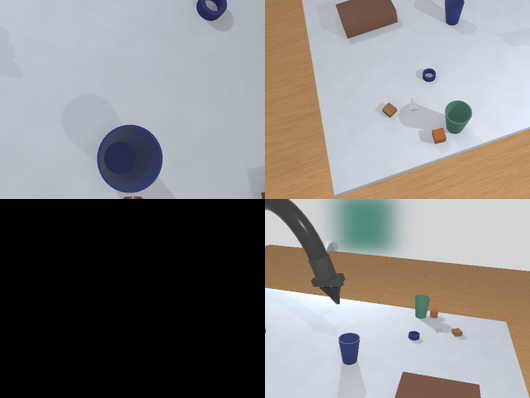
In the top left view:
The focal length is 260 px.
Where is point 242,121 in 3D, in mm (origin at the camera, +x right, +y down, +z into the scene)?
(180, 36, 432)

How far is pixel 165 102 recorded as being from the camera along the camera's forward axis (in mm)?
415

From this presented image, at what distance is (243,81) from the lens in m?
0.448

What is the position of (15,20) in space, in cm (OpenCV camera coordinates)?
(-17.6, -11.9, 40.0)

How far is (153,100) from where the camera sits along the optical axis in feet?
1.353

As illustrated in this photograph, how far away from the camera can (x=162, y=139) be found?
402 mm

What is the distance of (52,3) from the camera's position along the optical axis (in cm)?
41.6

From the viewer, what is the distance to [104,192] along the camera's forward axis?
37.1 centimetres

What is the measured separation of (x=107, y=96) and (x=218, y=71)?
0.192 m

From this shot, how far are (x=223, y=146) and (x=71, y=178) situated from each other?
238mm

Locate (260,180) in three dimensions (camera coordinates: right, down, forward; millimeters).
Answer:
(203, 129, 416)

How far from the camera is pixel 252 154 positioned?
1.387ft

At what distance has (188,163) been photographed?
401 mm

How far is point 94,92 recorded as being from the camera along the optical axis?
1.307 feet
